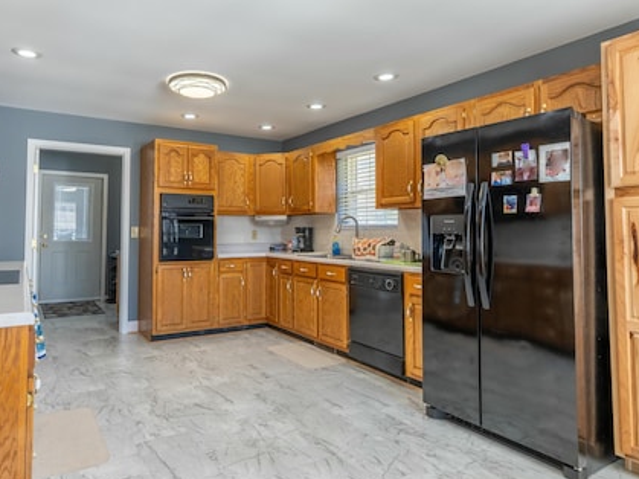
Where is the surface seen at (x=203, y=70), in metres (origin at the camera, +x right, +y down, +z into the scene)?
(-0.92, -1.33, 3.34)

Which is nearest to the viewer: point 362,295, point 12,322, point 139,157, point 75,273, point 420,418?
point 12,322

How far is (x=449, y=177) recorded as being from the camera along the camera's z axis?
2890 mm

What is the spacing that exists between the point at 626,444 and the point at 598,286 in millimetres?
761

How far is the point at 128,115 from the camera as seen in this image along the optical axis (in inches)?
178

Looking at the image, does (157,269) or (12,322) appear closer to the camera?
(12,322)

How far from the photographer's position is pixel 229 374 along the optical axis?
3.65 metres

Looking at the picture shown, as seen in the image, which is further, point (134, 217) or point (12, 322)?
point (134, 217)

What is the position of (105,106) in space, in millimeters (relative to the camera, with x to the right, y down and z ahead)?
(-2168, -1352, 4170)

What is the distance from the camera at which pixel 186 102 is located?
13.7 ft

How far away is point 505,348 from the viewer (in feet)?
8.65

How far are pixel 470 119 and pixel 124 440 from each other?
3.12 m

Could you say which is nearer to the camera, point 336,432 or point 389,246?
point 336,432

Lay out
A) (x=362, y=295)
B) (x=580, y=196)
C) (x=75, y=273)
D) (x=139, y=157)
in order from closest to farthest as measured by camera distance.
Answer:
(x=580, y=196) < (x=362, y=295) < (x=139, y=157) < (x=75, y=273)

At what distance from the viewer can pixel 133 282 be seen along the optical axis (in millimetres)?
4916

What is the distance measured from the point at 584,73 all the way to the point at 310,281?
2797 millimetres

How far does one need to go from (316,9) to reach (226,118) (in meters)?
2.53

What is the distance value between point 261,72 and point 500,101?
5.76 ft

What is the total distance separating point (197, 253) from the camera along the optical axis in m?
4.77

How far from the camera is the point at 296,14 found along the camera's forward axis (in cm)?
255

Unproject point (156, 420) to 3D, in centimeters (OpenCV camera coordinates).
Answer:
(-103, 113, 272)

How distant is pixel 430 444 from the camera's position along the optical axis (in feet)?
8.80

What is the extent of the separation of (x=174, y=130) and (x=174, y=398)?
3330 mm
